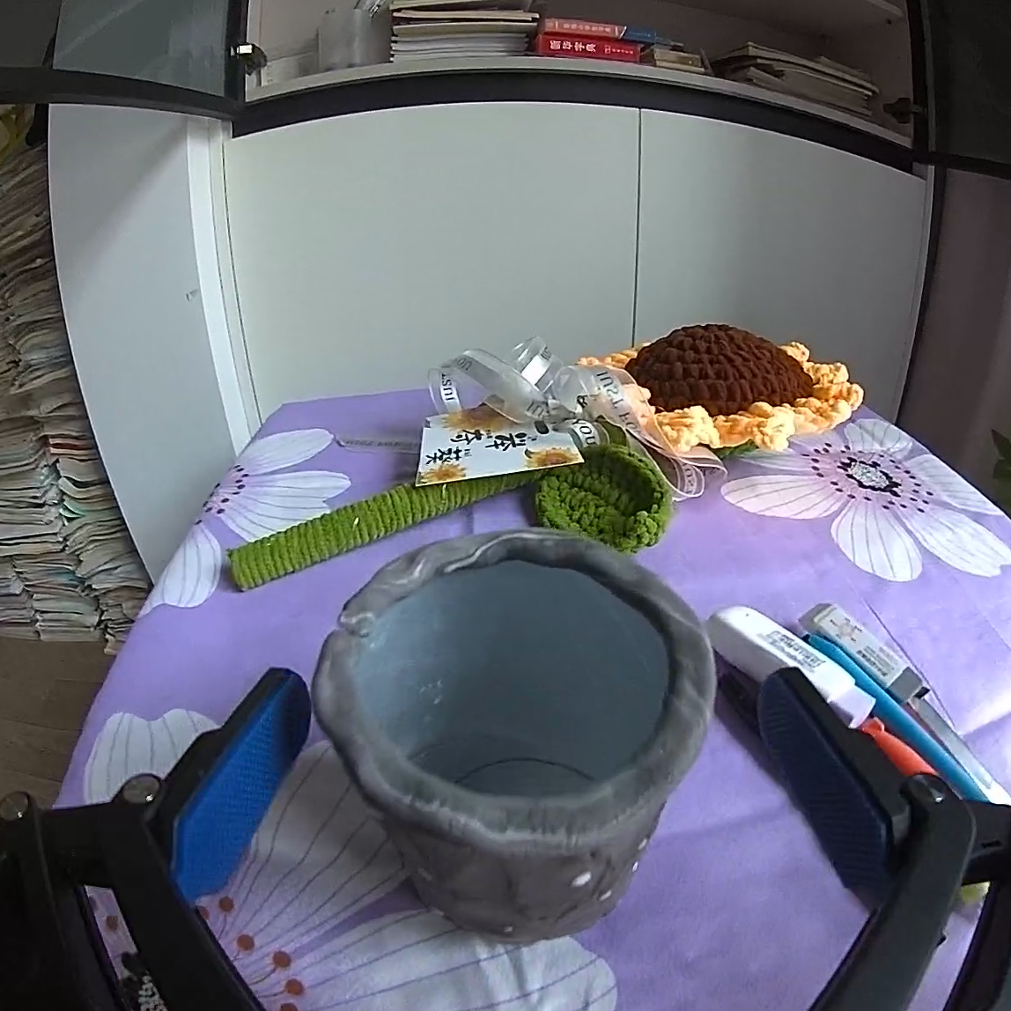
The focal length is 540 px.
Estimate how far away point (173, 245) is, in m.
0.464
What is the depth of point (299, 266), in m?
0.571
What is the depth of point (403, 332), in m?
0.647
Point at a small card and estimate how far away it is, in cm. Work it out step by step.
Location: (474, 442)
Edge pixels: (421, 450), (558, 430)
Span in the image = √((558 − 421)² + (450 − 430)²) = 138 px
Real span ≈ 8.4 cm
Distance from the camera = focal length × real span ÷ span in the image = 540 × 8.4 ÷ 138 = 32.9 cm
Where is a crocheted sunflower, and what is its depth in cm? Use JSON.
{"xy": [718, 387], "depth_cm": 31.4}
